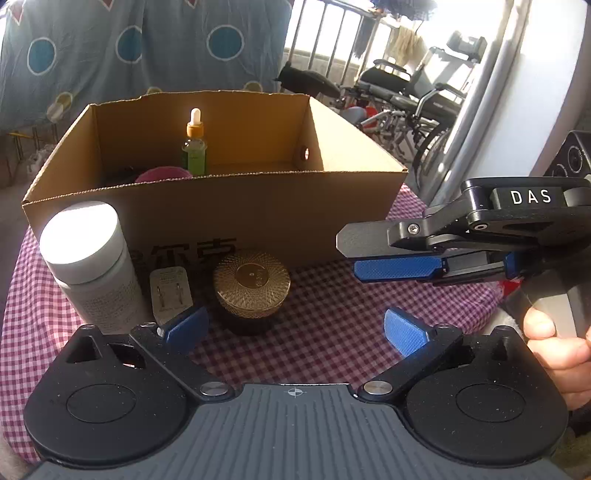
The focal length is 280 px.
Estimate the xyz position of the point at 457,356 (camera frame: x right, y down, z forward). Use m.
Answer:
(0.053, 0.037, 0.075)

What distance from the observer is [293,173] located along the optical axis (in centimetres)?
17.1

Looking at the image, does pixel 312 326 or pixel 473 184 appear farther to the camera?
pixel 312 326

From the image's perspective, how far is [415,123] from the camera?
3.584 feet

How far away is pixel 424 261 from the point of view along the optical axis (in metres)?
0.156

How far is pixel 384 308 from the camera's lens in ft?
0.818

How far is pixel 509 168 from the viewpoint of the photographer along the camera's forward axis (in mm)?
816

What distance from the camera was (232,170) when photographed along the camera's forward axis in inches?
14.06

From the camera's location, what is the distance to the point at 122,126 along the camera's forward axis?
0.262 m

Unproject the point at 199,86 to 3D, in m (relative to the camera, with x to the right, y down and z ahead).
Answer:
(-0.520, -0.835, 1.254)

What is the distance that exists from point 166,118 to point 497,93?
3.714 ft

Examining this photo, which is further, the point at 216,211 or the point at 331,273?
the point at 331,273

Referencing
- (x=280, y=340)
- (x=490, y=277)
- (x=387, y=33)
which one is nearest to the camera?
(x=490, y=277)

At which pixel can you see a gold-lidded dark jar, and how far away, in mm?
(252, 288), 187 mm

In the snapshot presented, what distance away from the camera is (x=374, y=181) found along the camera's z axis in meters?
0.210

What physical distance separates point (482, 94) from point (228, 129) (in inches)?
41.66

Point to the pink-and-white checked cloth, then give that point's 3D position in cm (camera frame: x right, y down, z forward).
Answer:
[332, 314], at (3.1, 6.1, 23.4)

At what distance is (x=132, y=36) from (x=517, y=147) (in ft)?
5.752

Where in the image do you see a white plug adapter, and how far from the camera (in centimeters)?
[171,292], 16.4 centimeters

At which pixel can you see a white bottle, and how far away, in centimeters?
[91, 264], 10.5 centimeters

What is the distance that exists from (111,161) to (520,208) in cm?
38.6

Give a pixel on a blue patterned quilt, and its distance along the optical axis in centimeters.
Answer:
(129, 48), 92.3 centimeters

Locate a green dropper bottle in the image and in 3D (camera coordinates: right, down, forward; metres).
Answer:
[194,146], at (-0.114, -0.108, 0.283)
